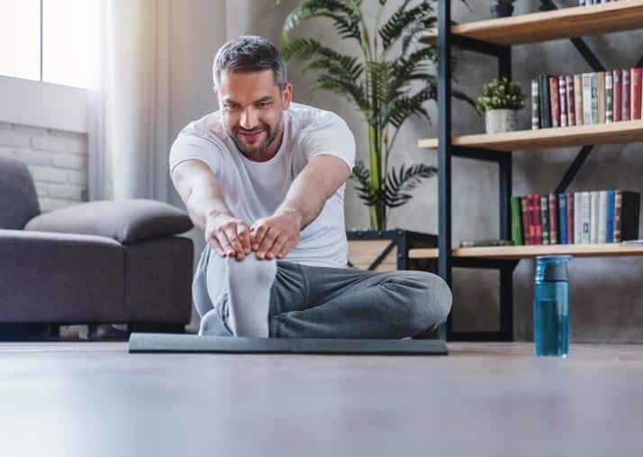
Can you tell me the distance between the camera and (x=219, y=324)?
2326 mm

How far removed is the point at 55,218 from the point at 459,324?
170 cm

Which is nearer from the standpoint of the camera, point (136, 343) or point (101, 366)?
point (101, 366)

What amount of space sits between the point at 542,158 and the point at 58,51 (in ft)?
6.97

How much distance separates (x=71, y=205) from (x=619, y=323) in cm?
226

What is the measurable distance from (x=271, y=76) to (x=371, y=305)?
54 cm

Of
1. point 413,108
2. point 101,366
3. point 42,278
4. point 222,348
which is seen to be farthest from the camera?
point 413,108

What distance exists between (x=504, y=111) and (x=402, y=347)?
2354 mm

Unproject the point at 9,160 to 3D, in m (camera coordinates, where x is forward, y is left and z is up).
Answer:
(4.34, 1.19, 0.26)

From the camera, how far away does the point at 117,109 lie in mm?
4910

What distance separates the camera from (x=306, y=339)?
2146 millimetres

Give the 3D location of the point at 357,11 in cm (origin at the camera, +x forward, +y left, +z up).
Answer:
(481, -15, 92)

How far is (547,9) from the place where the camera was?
445 cm

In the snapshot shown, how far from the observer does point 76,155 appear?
4.95 m

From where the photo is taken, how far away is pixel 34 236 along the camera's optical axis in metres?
3.89

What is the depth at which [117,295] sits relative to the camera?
161 inches

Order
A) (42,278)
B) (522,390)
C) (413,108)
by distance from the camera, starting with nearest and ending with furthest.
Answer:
1. (522,390)
2. (42,278)
3. (413,108)

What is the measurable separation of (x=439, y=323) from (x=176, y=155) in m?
0.68

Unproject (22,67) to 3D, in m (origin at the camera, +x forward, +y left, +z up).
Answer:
(4.82, 1.27, 0.68)

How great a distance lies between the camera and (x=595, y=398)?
1.06 meters

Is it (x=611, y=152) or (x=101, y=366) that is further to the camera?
(x=611, y=152)

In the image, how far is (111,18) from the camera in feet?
16.2
